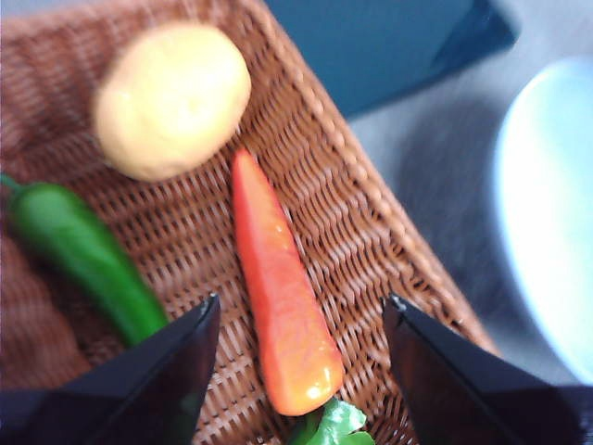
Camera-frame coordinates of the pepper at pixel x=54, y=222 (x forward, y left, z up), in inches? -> (7.7, 4.5, 0.0)
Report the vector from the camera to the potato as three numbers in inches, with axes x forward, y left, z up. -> (7.9, 2.5, 2.3)
